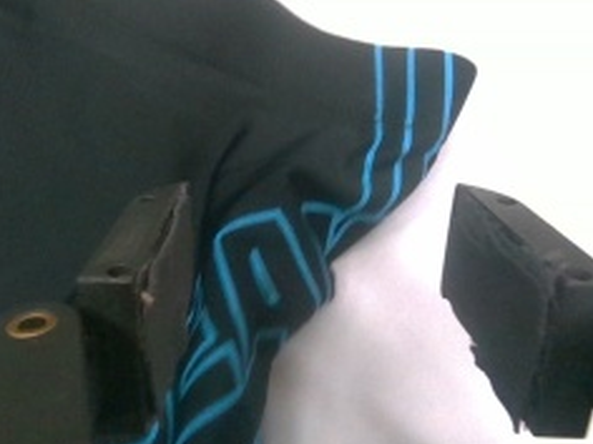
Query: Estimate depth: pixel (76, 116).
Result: 7.4 inches
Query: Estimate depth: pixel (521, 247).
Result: 3.1 inches
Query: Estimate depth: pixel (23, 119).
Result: 7.4 inches
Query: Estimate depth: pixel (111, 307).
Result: 2.7 inches
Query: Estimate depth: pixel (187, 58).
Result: 7.7 inches
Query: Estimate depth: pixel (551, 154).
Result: 7.4 inches
